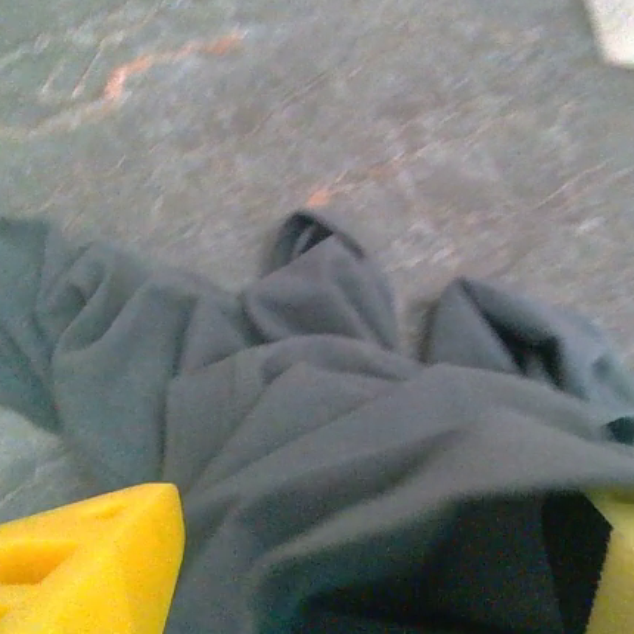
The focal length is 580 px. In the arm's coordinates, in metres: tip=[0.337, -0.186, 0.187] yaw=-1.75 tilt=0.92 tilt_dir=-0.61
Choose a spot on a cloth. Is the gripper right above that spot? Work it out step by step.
Cloth: pixel (280, 412)
Going straight down, the gripper lands at: (200, 497)
Offset right in the picture ≈ 0.024 m
Offset up in the picture ≈ 0.028 m
Picture right, in the arm's axes = (cos(yaw), sin(yaw)) = (cos(-1.75), sin(-1.75)) = (-0.178, -0.984)
Picture up, in the arm's axes = (-sin(yaw), cos(yaw)) = (0.984, -0.178)
Move = offset right × picture right + offset up × picture up = 0.024 × (-0.178, -0.984) + 0.028 × (0.984, -0.178) = (0.023, -0.029) m
Target = tip + move = (0.337, -0.186) + (0.023, -0.029) = (0.360, -0.215) m
Distance to move = √(0.023² + (-0.029)²) = 0.037 m
Lined up (within 0.02 m)? 0.037 ≥ 0.02, so no
